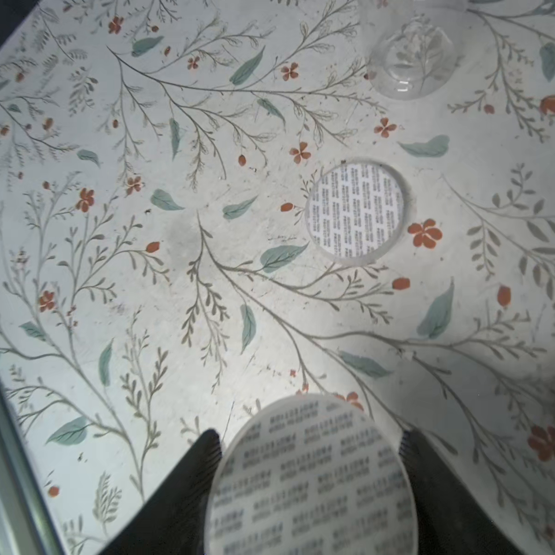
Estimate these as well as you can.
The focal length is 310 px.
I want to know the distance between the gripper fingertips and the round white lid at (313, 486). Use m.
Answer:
around 0.017 m
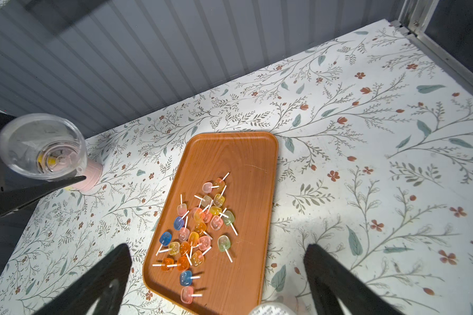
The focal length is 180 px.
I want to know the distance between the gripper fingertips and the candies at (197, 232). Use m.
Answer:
around 0.253 m
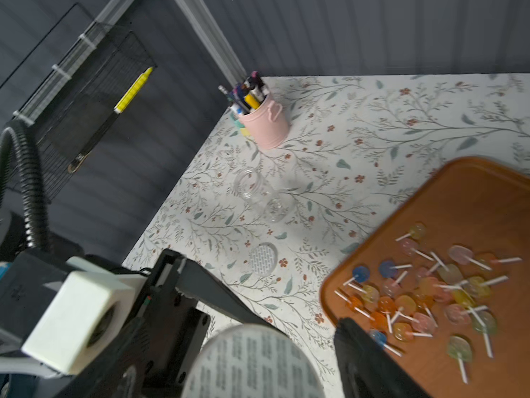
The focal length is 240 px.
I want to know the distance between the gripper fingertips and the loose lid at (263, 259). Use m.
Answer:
around 0.376 m
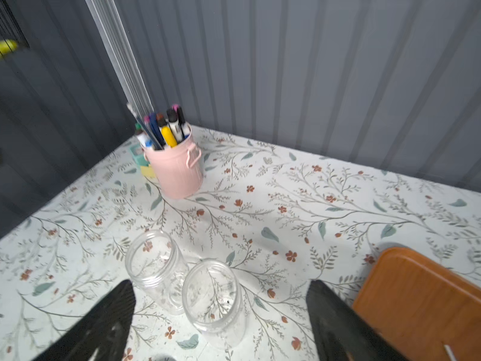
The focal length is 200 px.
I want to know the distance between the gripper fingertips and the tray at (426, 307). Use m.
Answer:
around 0.303 m
